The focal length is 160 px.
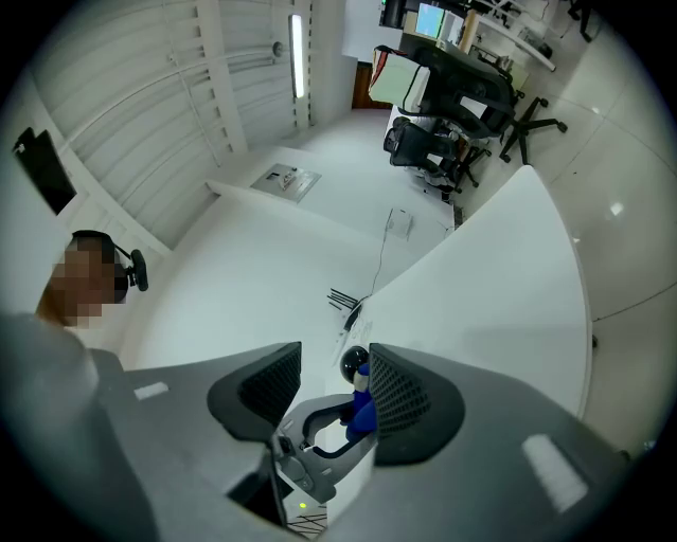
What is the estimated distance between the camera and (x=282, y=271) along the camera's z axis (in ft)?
4.176

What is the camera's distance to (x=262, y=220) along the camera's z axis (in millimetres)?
1450

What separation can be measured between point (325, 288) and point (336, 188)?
932mm

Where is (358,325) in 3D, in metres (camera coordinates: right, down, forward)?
(0.104, 0.282, 0.803)

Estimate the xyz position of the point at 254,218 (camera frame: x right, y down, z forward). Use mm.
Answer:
(-840, -524, 1455)

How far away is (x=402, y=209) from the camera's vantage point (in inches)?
54.45

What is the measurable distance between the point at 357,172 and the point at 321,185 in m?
0.477

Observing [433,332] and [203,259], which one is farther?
[203,259]

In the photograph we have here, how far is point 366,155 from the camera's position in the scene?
1.990 m

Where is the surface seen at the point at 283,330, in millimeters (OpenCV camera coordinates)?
(-402, 440, 1103)

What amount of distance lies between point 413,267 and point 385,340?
212mm

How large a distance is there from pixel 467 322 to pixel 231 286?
4.789 ft

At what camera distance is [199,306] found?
1083mm

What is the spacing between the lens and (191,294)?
3.630 feet

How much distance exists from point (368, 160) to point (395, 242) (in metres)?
1.480

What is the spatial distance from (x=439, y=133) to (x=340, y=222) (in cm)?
138.0

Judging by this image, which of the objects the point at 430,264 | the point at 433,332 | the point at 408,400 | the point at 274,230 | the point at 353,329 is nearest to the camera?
the point at 408,400

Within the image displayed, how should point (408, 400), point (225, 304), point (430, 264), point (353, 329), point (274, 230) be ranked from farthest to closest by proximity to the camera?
point (274, 230) → point (225, 304) → point (353, 329) → point (430, 264) → point (408, 400)

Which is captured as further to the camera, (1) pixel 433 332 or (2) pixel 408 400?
(1) pixel 433 332

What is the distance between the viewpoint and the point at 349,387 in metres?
0.461

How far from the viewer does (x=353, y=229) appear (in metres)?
1.247

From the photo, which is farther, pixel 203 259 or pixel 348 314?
pixel 203 259

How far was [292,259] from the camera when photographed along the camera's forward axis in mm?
1322
